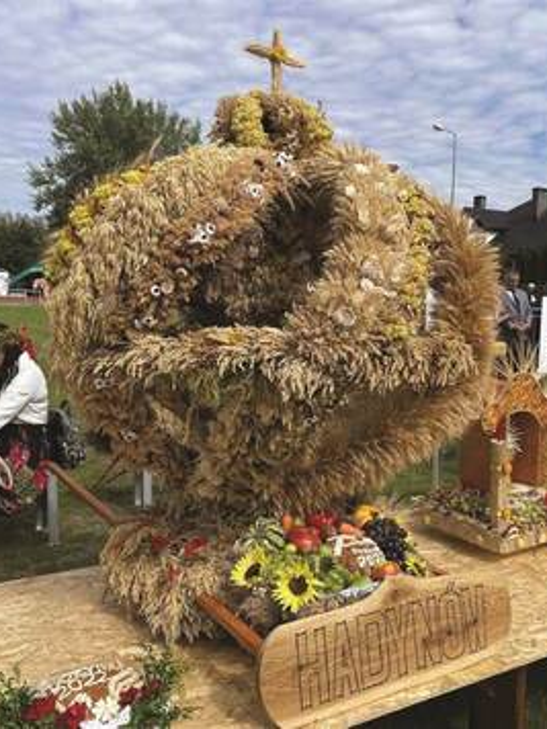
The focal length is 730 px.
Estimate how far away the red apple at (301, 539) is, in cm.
232.6
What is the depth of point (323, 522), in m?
2.477
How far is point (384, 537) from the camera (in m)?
2.531
